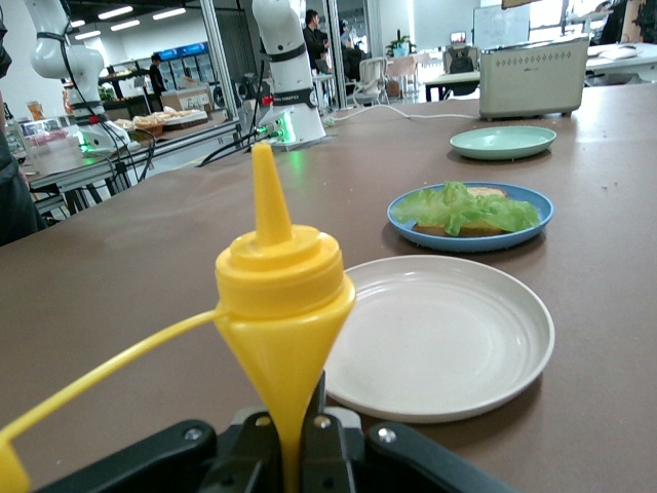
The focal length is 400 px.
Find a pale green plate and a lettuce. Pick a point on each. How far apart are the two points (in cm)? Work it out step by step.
Pale green plate: at (537, 141), depth ≈ 78.5 cm
Lettuce: at (450, 207), depth ≈ 47.0 cm
Difference across the image ≈ 31.6 cm
Depth difference = 78.5 - 47.0 = 31.5 cm
Distance = sqrt(difference across the image^2 + depth difference^2) = sqrt(31.6^2 + 31.5^2) = 44.6 cm
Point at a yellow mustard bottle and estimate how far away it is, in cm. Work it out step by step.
Pixel: (285, 290)
Edges: (220, 301), (336, 335)
Span in pixels = sqrt((336 - 220)^2 + (335 - 301)^2) = 121 px
True span ≈ 3.6 cm
Depth = focal length * true span / span in pixels = 400 * 3.6 / 121 = 11.9 cm
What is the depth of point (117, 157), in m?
1.52
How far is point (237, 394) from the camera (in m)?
0.30
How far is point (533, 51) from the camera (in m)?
0.98
